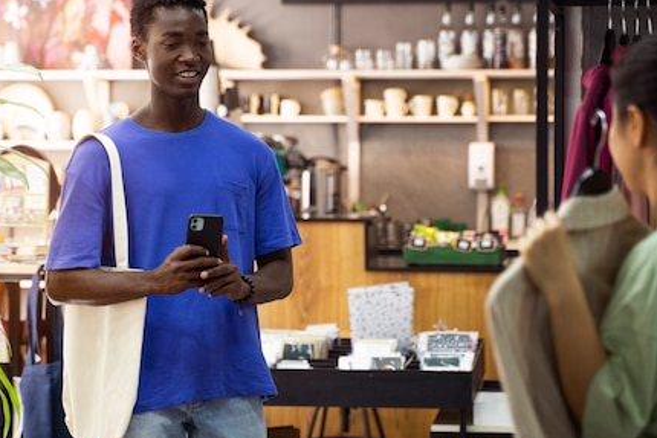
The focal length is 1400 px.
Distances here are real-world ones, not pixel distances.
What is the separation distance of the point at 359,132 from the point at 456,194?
27.0 inches

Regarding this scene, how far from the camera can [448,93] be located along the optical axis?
829cm

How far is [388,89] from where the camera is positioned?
825 centimetres

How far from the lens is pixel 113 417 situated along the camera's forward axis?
268 centimetres

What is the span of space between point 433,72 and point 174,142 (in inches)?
209

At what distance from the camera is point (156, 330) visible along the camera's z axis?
9.02 ft

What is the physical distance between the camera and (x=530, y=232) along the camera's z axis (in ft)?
6.17

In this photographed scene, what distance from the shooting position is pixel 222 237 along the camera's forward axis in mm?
2746

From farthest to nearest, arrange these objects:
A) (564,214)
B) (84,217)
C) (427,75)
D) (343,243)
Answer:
1. (427,75)
2. (343,243)
3. (84,217)
4. (564,214)

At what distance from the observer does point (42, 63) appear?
343 inches

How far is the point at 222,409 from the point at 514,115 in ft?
18.2

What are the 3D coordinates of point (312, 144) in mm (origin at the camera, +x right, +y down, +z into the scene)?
(-97, -452, 8468)

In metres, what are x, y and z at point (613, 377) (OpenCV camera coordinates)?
(0.38, 0.21, 1.88)

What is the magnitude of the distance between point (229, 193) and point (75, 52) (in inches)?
239

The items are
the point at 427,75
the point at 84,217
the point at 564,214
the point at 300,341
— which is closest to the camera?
the point at 564,214

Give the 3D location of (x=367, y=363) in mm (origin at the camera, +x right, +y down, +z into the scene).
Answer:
(129, 481, 4650)

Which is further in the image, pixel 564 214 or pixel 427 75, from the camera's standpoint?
pixel 427 75

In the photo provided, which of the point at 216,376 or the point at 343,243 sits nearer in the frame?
the point at 216,376

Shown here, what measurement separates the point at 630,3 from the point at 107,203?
6.24ft

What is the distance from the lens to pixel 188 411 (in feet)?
9.00

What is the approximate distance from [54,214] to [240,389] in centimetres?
459

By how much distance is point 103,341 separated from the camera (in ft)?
8.98

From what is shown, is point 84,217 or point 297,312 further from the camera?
point 297,312
